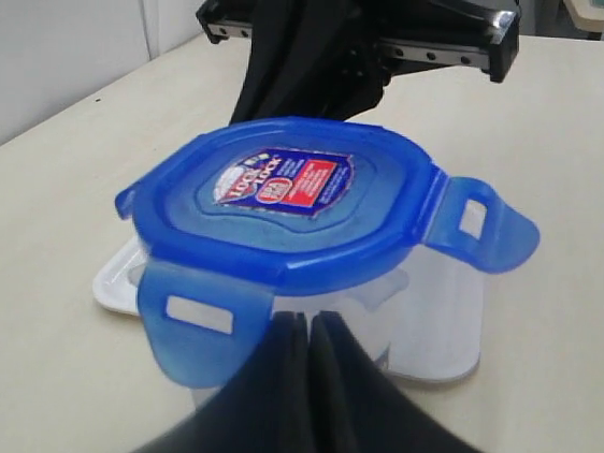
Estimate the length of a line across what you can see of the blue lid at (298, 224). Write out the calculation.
Real size: about 9.1 cm
Edge pixels: (140, 287), (438, 169)
Size in the image = sqrt((438 - 140)^2 + (287 - 169)^2) = 321 px
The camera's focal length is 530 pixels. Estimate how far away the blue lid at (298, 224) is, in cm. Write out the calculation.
Depth = focal length * real size / size in the image = 530 * 9.1 / 321 = 15.0 cm
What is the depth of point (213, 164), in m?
0.171
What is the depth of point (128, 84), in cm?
71.2
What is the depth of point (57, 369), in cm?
31.9
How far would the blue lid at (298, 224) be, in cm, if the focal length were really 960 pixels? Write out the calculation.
Depth = focal length * real size / size in the image = 960 * 9.1 / 321 = 27.2 cm
